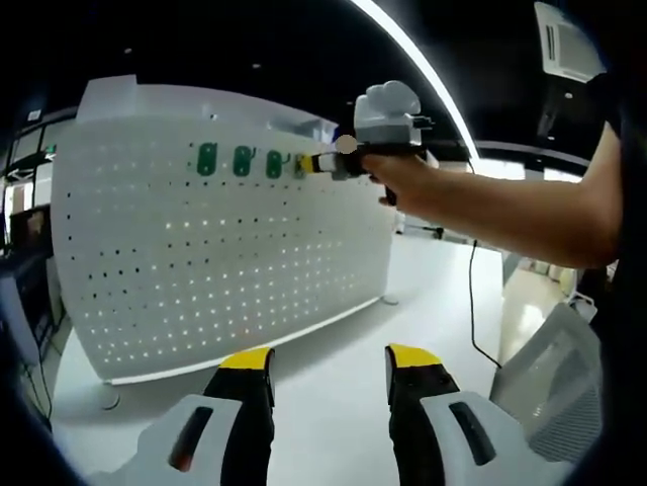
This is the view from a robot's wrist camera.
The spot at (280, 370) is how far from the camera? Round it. Approx. 30 centimetres
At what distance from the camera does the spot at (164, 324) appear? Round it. Approx. 22 centimetres
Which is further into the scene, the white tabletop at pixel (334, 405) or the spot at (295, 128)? The spot at (295, 128)
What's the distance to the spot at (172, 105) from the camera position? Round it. Approx. 169 centimetres
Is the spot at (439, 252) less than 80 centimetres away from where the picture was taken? No
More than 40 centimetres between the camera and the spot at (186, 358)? No
